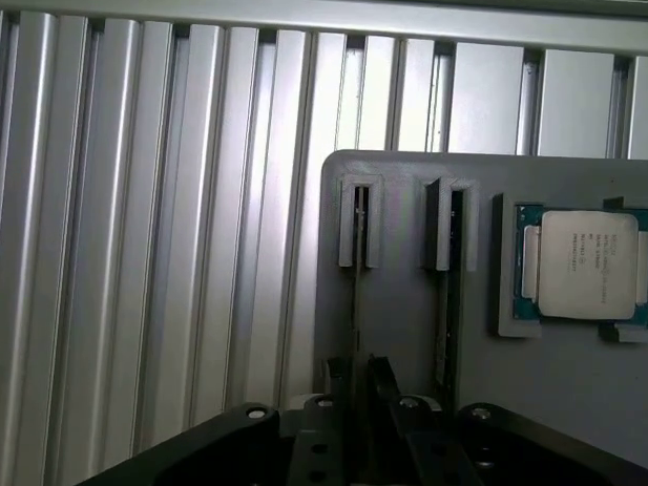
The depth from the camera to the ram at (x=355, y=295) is 17.1 centimetres.
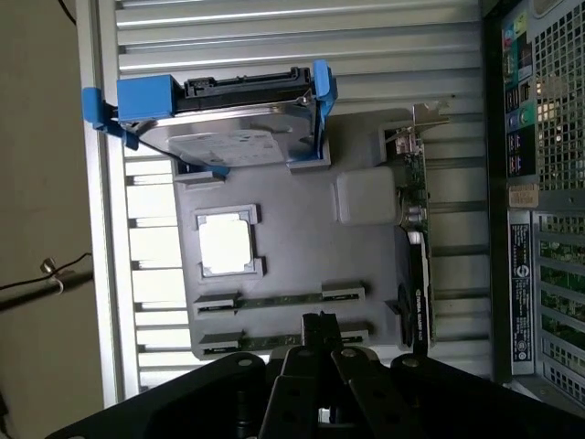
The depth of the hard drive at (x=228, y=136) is 20.8 centimetres.
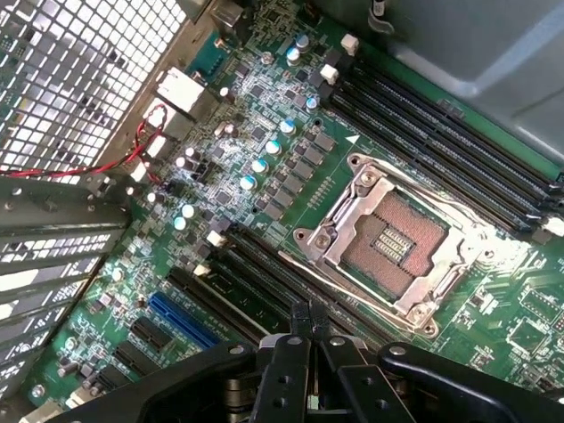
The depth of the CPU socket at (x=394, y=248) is 20.6 centimetres.
